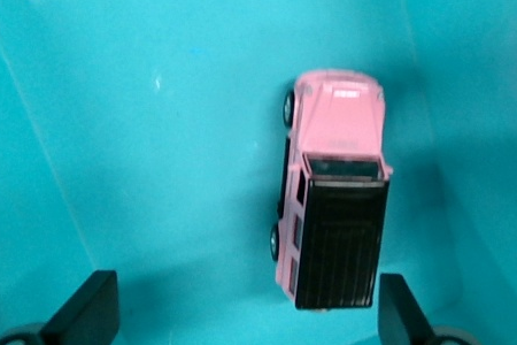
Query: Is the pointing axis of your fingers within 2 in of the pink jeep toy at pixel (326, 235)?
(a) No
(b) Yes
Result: b
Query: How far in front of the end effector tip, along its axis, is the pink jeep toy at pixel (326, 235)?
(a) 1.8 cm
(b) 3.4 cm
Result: a
